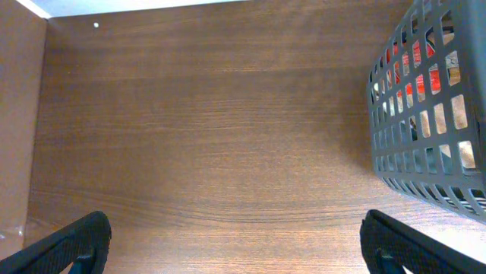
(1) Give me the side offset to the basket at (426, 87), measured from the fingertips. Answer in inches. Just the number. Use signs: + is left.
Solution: -6.7
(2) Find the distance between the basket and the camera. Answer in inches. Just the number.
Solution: 8.9
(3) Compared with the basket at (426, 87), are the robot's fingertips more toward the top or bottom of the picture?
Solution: bottom
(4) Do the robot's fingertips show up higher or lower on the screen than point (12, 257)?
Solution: higher
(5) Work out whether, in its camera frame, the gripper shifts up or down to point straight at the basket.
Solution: up
